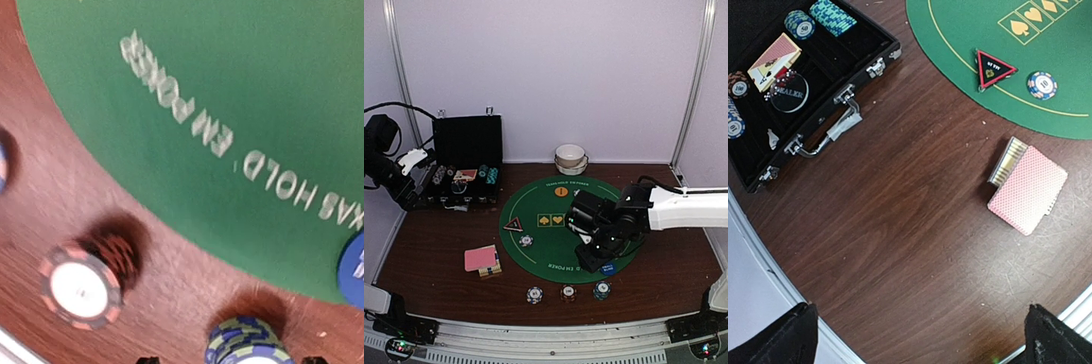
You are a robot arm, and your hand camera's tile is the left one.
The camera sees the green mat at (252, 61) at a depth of 160 mm.
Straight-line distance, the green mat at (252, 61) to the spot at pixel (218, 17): 27 mm.
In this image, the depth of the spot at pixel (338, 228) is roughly 167 mm.
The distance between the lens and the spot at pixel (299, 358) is 182 mm.
